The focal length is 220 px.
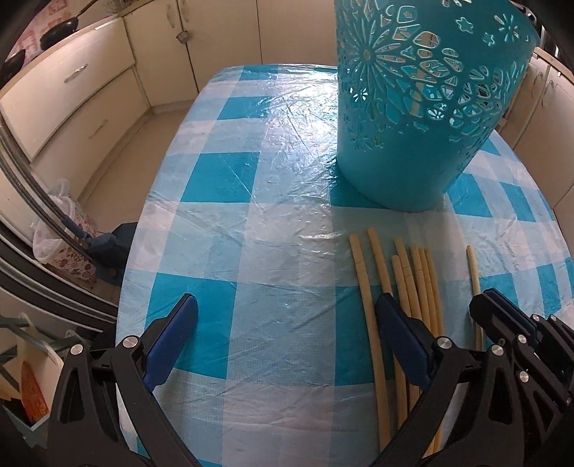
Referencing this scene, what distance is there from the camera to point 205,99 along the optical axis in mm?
235

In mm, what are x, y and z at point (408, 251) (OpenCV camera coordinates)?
(81, 12, 128)

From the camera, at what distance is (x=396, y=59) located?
63 millimetres

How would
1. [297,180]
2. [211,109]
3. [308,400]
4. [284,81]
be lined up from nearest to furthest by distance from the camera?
[308,400] < [297,180] < [211,109] < [284,81]

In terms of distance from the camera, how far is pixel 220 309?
0.114 m

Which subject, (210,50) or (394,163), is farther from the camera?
(210,50)

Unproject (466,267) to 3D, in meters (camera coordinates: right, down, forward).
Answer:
(0.131, 0.025, 0.119)

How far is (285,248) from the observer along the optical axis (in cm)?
13.3

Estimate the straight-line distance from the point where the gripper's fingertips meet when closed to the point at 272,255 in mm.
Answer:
23

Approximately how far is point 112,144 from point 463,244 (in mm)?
1341

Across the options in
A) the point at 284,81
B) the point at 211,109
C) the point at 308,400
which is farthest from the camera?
the point at 284,81

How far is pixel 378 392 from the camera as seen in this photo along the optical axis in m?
0.085

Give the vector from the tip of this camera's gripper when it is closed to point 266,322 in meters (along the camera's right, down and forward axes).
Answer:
(-0.010, 0.012, -0.020)

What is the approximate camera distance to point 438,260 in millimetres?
123

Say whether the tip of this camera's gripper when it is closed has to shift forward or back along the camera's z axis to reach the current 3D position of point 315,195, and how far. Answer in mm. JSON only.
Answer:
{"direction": "forward", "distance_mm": 23}

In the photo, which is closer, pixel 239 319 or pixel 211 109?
pixel 239 319

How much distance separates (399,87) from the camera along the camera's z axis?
73 mm

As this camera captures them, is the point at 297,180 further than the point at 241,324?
Yes

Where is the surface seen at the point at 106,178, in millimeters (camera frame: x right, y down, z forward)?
(-893, -276, 811)

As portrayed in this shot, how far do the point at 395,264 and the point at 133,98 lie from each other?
55.12 inches

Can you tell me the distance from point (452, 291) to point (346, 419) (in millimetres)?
102

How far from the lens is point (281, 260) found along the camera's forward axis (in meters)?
0.129

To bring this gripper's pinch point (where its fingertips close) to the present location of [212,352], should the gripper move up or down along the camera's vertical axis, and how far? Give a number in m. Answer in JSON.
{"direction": "down", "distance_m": 0.029}

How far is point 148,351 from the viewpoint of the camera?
2.44 inches

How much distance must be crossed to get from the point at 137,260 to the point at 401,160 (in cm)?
18.0

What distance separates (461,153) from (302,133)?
0.141 m

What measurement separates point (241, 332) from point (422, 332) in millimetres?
88
